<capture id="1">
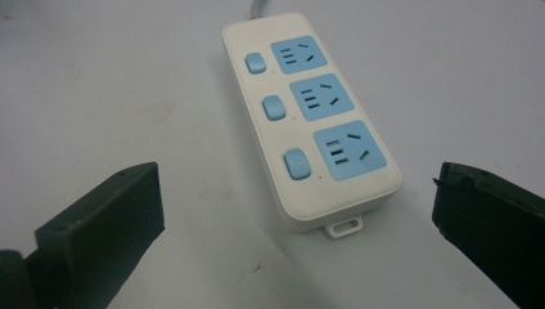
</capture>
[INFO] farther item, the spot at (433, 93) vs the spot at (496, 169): The spot at (433, 93).
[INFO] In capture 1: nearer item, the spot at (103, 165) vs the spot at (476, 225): The spot at (476, 225).
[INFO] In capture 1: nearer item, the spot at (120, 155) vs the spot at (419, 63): The spot at (120, 155).
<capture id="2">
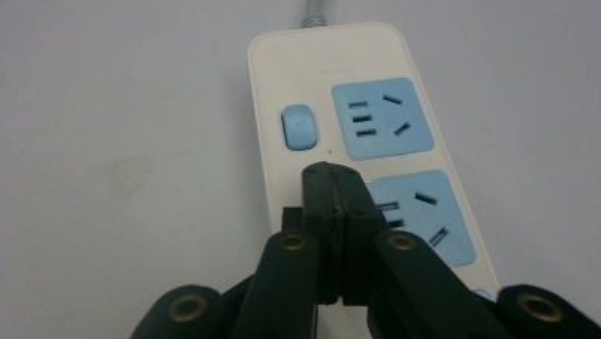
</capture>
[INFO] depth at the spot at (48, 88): 16 centimeters.
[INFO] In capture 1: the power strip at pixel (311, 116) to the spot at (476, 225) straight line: 11 centimeters.
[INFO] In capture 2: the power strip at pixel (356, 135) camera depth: 12 centimeters.
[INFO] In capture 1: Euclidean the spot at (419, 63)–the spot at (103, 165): 26 centimeters.
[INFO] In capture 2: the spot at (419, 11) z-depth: 19 centimeters.
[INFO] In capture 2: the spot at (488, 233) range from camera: 14 centimeters.
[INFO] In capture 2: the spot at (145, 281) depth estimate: 13 centimeters.
